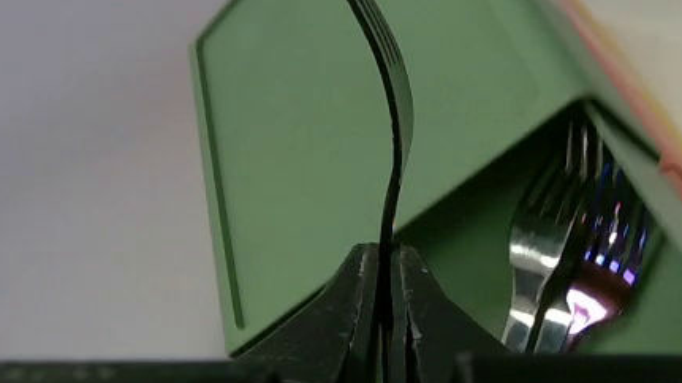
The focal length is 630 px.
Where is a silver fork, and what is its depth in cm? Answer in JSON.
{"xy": [549, 208], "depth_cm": 24.3}
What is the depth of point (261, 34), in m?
0.329
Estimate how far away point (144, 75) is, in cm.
53.1
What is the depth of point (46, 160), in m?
0.484
